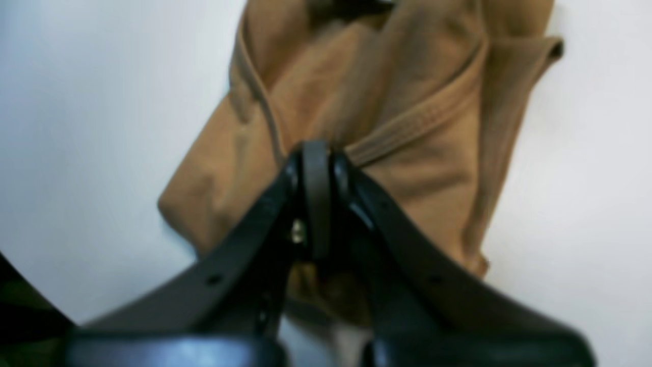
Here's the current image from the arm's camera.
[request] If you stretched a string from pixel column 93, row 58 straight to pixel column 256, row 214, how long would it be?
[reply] Approx. 216 mm.
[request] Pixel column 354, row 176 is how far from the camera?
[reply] Approx. 99 mm.
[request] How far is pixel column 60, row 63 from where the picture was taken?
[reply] Approx. 207 mm.
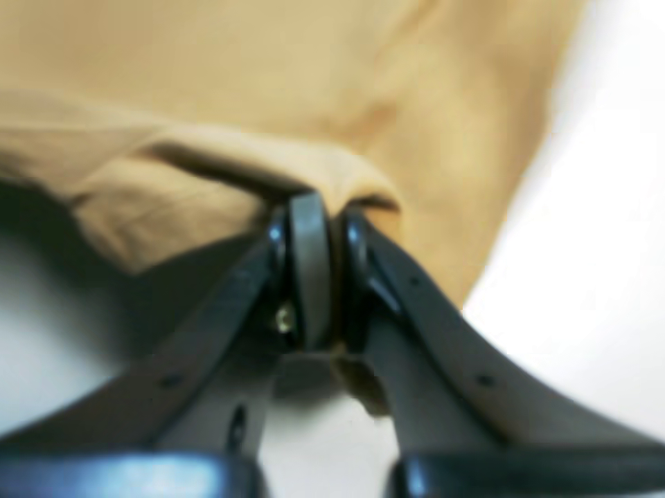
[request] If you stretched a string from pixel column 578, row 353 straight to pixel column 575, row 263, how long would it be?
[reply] Approx. 50 mm.
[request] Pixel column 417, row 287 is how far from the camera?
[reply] Approx. 79 mm.
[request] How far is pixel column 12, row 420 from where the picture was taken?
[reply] Approx. 175 mm.
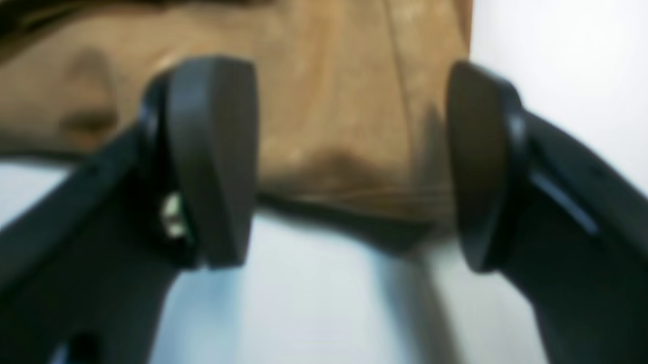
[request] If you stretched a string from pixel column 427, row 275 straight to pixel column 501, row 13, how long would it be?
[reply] Approx. 82 mm.
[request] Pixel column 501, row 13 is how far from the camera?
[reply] Approx. 145 mm.
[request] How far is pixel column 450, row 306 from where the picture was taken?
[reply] Approx. 143 mm.
